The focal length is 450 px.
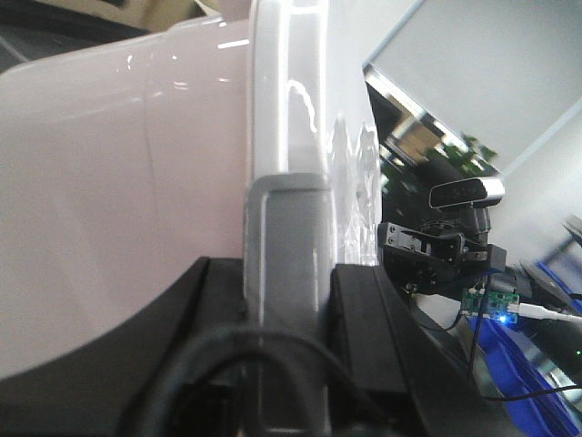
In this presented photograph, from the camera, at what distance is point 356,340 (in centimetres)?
8.3

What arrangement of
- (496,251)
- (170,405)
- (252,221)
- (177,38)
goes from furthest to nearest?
1. (496,251)
2. (177,38)
3. (252,221)
4. (170,405)

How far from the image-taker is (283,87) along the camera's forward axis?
0.360 ft

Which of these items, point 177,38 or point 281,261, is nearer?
point 281,261

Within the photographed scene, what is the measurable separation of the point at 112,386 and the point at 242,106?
9.6 cm

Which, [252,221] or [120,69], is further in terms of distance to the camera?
[120,69]

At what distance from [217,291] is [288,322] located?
1.7cm

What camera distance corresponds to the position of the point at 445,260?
427 mm

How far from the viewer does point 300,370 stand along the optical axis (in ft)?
0.29

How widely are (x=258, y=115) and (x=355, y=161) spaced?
2.97 inches

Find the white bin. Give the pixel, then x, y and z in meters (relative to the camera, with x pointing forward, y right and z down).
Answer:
[110, 181], at (0.167, -0.062, -0.006)

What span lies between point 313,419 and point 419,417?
2.8 centimetres

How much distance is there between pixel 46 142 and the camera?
0.17 metres

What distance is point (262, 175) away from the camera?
0.10 meters

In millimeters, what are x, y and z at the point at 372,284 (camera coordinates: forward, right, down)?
(100, 21, 19)

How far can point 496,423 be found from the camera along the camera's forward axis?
63 millimetres

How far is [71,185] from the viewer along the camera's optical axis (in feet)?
0.56

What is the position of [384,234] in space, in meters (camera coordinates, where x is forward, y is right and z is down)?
(0.406, 0.096, 0.032)
